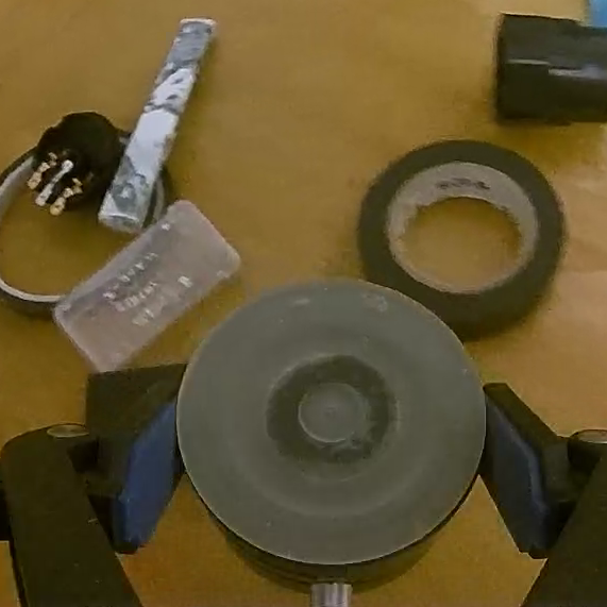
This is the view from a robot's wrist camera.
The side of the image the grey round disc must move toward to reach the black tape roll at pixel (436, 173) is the right.
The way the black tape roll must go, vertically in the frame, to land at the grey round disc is down.
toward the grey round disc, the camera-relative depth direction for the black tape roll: closer
